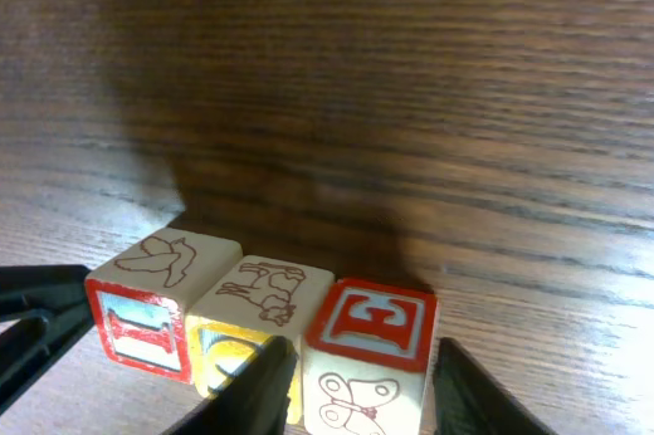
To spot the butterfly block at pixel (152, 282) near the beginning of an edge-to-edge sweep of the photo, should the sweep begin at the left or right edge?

left

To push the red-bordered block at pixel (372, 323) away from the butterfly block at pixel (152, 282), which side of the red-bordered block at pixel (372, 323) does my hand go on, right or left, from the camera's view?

left

